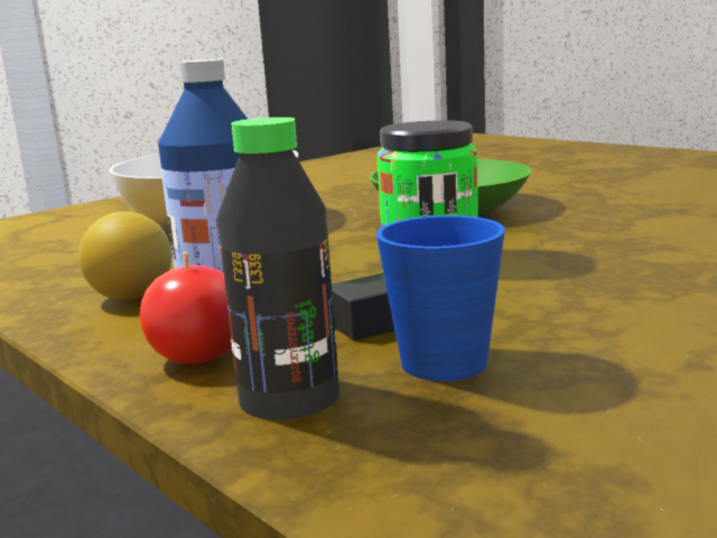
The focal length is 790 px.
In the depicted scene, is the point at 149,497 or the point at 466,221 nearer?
the point at 466,221

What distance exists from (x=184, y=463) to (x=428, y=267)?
150 millimetres

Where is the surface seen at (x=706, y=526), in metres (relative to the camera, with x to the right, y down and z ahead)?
(0.130, 0.096, 0.291)

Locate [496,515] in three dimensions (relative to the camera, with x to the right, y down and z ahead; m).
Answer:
(0.054, 0.096, 0.307)

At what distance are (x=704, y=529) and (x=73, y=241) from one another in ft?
2.14

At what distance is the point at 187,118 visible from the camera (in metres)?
0.52

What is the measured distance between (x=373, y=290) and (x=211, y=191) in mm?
127

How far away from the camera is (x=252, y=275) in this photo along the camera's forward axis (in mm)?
374

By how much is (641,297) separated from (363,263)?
223 millimetres

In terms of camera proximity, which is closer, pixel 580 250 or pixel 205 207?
pixel 205 207

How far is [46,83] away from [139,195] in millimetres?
2175

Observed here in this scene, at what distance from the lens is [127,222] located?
0.57m

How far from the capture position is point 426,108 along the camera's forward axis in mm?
2718

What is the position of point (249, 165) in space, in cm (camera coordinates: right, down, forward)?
(-5.1, -4.9, 37.1)

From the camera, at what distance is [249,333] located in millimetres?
385

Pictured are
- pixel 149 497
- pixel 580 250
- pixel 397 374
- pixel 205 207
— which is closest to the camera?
pixel 397 374

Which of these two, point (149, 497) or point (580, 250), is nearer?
point (580, 250)

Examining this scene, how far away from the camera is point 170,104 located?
279.3 centimetres

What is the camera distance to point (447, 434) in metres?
0.37

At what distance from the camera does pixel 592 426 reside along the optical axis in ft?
1.21

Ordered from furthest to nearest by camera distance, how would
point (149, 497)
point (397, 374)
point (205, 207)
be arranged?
1. point (149, 497)
2. point (205, 207)
3. point (397, 374)

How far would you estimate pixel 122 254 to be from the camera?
21.87 inches
